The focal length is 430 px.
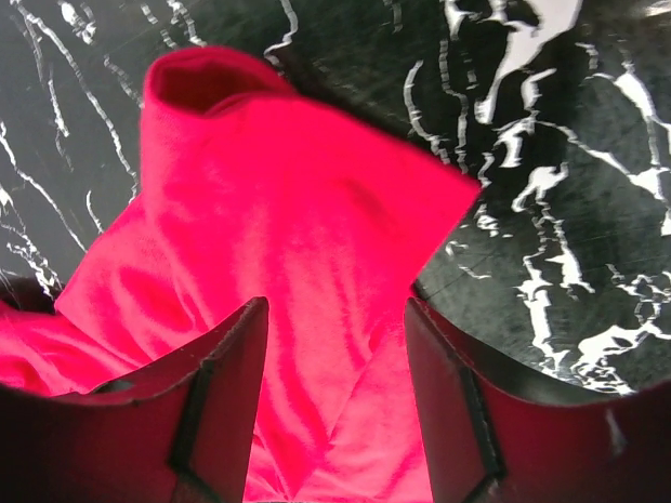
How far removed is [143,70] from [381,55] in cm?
11.2

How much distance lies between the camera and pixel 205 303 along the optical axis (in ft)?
0.693

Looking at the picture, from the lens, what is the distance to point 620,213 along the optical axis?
0.156m

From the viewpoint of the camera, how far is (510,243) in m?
0.174

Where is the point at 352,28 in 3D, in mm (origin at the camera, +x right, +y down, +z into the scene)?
(6, -84, 159)

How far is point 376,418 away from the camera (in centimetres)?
23.6

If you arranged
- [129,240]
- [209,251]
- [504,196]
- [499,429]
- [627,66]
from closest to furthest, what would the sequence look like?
[499,429]
[627,66]
[504,196]
[209,251]
[129,240]

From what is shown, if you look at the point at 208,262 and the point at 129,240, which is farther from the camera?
the point at 129,240

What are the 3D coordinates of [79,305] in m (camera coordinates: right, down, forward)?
(-0.154, 0.033, 0.254)

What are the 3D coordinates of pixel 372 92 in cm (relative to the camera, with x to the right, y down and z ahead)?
(1.5, -6.2, 16.6)

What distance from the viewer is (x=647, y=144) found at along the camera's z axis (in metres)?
0.144

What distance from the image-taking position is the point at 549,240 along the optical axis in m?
0.168

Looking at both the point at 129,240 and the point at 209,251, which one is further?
the point at 129,240

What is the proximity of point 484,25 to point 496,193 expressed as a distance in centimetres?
6.1

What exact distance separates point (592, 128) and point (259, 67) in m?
0.123

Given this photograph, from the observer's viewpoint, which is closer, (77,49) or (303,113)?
(303,113)

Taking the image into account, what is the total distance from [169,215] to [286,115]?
63 mm

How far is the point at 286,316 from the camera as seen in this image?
22.0cm

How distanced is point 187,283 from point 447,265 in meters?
0.122

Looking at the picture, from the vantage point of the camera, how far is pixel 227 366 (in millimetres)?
96

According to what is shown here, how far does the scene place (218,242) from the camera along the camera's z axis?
0.195 meters

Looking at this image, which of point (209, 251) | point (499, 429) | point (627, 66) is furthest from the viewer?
point (209, 251)

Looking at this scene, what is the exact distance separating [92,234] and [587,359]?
0.885 ft
